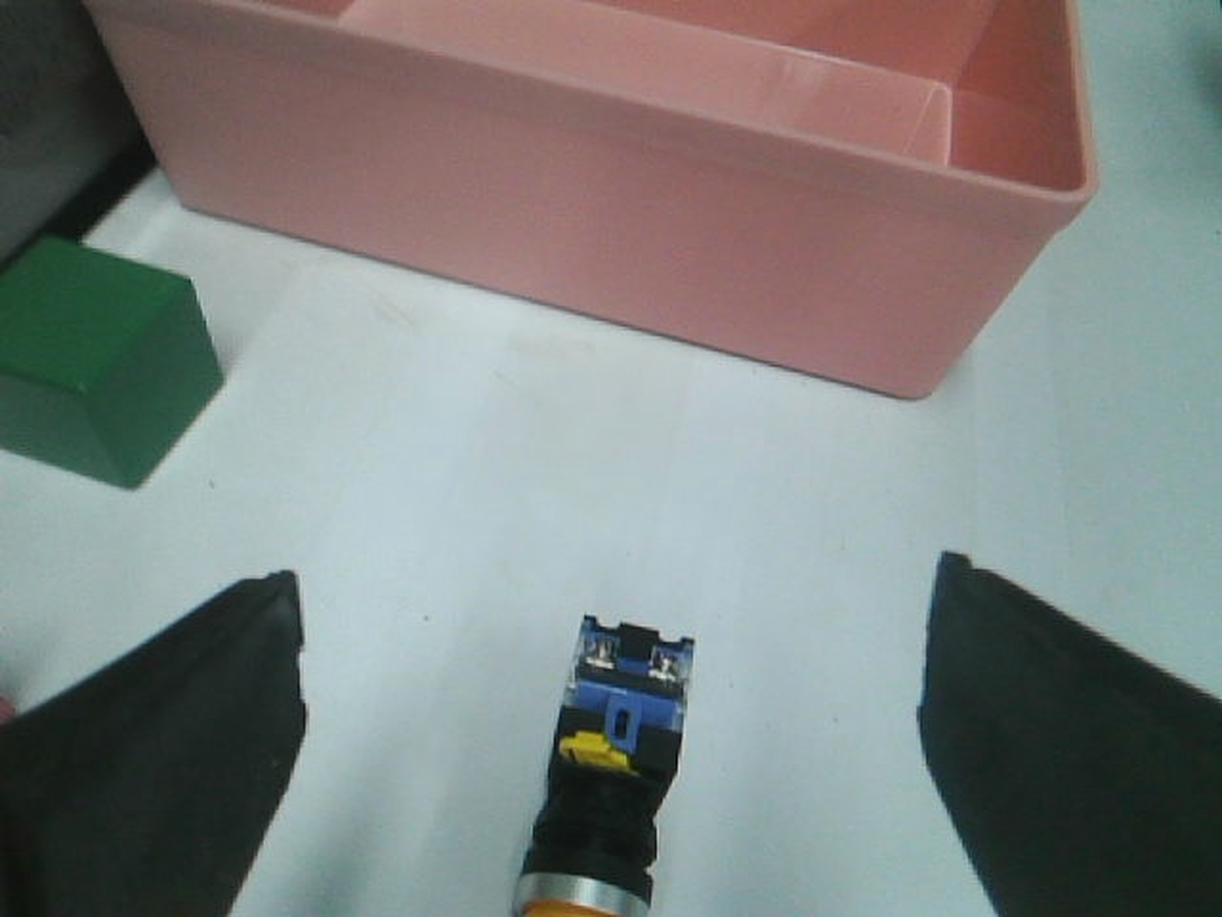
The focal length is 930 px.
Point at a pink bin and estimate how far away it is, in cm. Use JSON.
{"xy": [812, 186], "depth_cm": 26.8}
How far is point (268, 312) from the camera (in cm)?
33.3
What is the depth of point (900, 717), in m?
0.262
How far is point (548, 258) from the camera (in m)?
0.323
